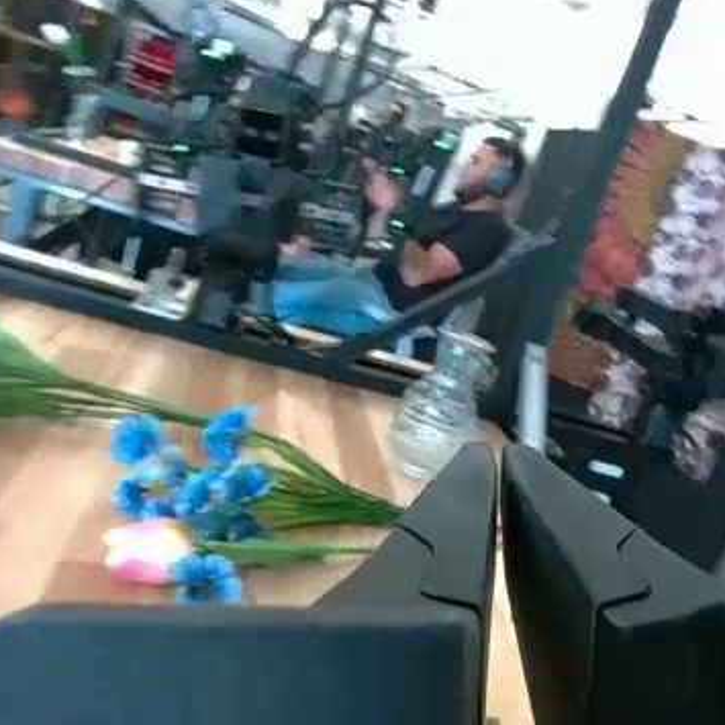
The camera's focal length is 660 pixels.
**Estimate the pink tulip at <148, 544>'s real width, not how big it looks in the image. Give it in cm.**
4 centimeters

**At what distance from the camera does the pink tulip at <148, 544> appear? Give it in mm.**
367 millimeters

